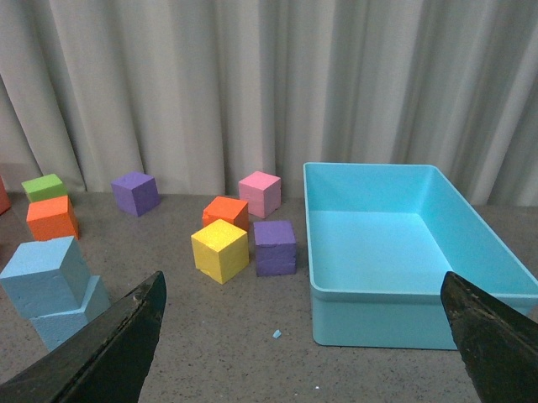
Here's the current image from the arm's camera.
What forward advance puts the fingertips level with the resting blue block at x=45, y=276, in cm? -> 17.6 cm
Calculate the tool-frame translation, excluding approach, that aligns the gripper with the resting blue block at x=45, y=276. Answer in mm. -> left: 233 mm, down: 159 mm
